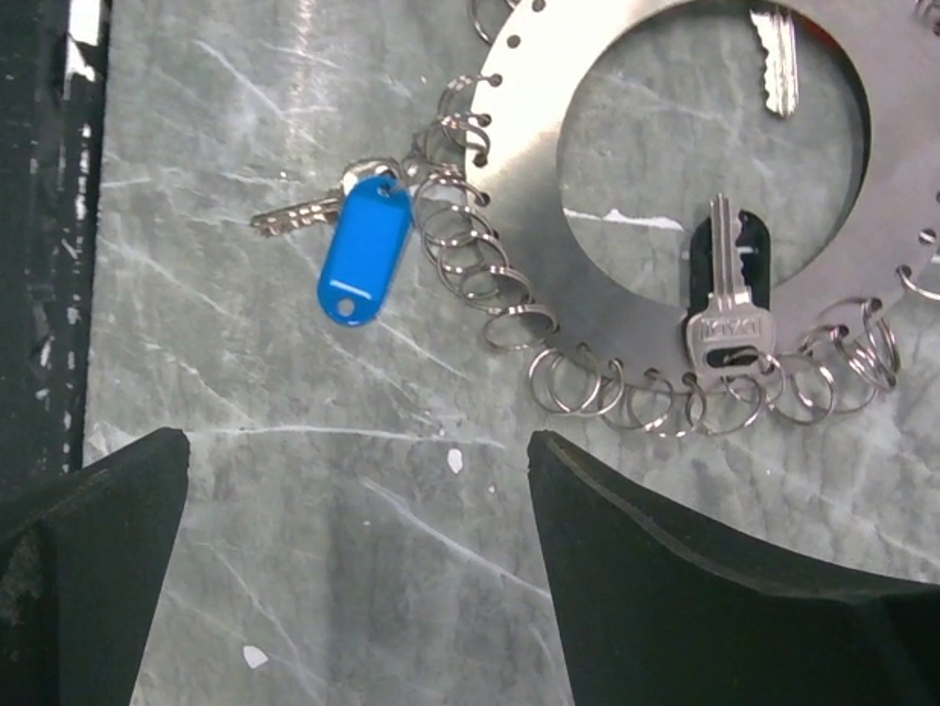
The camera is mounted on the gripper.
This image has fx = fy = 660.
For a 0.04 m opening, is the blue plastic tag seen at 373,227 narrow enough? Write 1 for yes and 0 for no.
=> 1
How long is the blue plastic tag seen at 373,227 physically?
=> Best guess, 4.9 cm.
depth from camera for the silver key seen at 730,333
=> Close to 19.4 cm.
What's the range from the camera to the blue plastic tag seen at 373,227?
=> 20.9 cm from the camera.
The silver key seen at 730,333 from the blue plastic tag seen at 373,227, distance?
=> About 11.2 cm.
